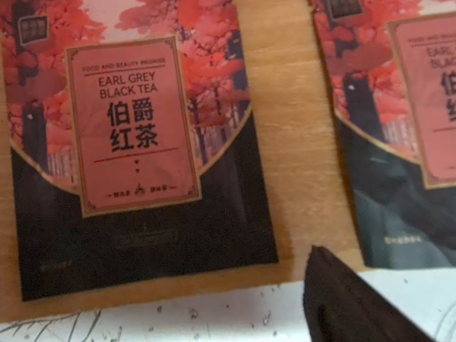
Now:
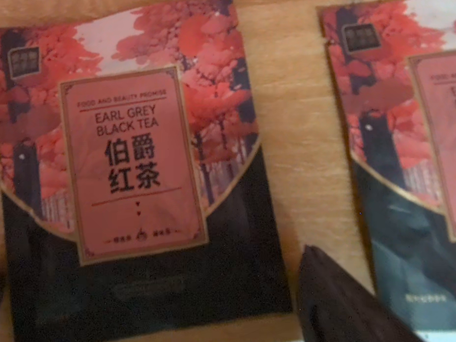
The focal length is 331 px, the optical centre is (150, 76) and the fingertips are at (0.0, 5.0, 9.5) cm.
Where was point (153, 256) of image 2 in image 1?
[150, 210]
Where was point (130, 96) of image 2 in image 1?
[132, 62]
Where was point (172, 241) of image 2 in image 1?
[168, 196]
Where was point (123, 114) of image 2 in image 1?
[124, 79]
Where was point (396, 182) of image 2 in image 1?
[376, 136]
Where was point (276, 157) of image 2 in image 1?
[266, 117]
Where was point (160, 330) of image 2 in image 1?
[158, 277]
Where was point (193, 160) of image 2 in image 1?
[189, 123]
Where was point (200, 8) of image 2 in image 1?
out of view
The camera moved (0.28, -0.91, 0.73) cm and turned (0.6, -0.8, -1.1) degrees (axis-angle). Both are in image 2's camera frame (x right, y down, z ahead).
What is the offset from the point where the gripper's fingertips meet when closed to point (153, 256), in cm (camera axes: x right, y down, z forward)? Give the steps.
In image 1: (150, 210)
Lens distortion: small
Without the rotation = (150, 210) rotated by (-0.6, 0.8, 1.1) degrees = (152, 214)
Shift in y = 214 - 256 = -42 px
Pixels from centre = 214 - 76 = 138 px
Depth = (focal length * move down - pixels from centre * move ahead) / shift = (331 * (-0.91) - 138 * 0.73) / (-42) = (-301.21 - 100.74) / (-42) = -401.95 / (-42) = 9.6 cm
Right of the camera: about 0.1 cm
Down from the camera: about 4.9 cm
From the fingertips = (right, down, depth) - fingertips = (0.1, 4.9, 9.6) - (0.0, 5.0, 9.5) = (0.1, -0.1, 0.1) cm
Is that point where the fingertips would close? yes
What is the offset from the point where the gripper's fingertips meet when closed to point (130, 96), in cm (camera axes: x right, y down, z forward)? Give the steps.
In image 1: (132, 62)
Lens distortion: small, but non-square pixels can throw off triangulation
Depth by eye: about 9.8 cm
Right of the camera = (x - centre x) * depth / focal length = (130 - 150) * 9.8 / 331 = -0.6 cm
Down from the camera = (y - centre y) * depth / focal length = (96 - 76) * 9.8 / 331 = 0.6 cm
From the fingertips = (right, down, depth) - fingertips = (-0.6, 0.6, 9.8) - (0.0, 5.0, 9.5) = (-0.6, -4.4, 0.3) cm
Is that point where the fingertips would close? no
